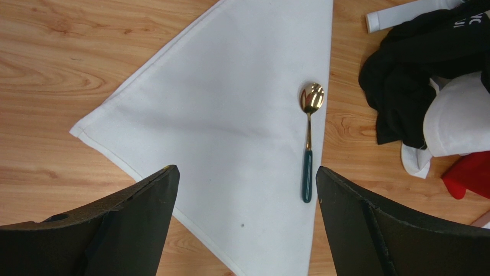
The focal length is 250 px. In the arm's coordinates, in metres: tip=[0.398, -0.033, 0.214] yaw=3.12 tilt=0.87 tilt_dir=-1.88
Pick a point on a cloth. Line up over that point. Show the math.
Cloth: pixel (203, 114)
Going straight down, the gripper lands at: (200, 146)
Offset right in the picture ≈ 0.003 m
Offset up in the picture ≈ 0.044 m
Picture right, in the arm's axes = (cos(yaw), sin(yaw)) = (cos(3.12), sin(3.12)) = (-1.000, 0.022)
Picture up, in the arm's axes = (-sin(yaw), cos(yaw)) = (-0.022, -1.000)
Move = offset right × picture right + offset up × picture up = 0.003 × (-1.000, 0.022) + 0.044 × (-0.022, -1.000) = (-0.004, -0.044) m
New position = tip + move = (0.398, -0.033) + (-0.004, -0.044) = (0.394, -0.077) m
Length of the move = √((-0.004)² + (-0.044)²) = 0.044 m
Already lined up (within 0.02 m)? 0.044 ≥ 0.02, so no
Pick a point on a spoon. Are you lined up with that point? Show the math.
Spoon: pixel (312, 97)
Going straight down, the gripper lands at: (200, 146)
Offset right in the picture ≈ 0.166 m
Offset up in the picture ≈ 0.074 m
Picture right, in the arm's axes = (cos(yaw), sin(yaw)) = (cos(3.12), sin(3.12)) = (-1.000, 0.022)
Picture up, in the arm's axes = (-sin(yaw), cos(yaw)) = (-0.022, -1.000)
Move = offset right × picture right + offset up × picture up = 0.166 × (-1.000, 0.022) + 0.074 × (-0.022, -1.000) = (-0.168, -0.070) m
New position = tip + move = (0.398, -0.033) + (-0.168, -0.070) = (0.230, -0.103) m
Length of the move = √((-0.168)² + (-0.070)²) = 0.182 m
Lined up (within 0.02 m)? 0.182 ≥ 0.02, so no
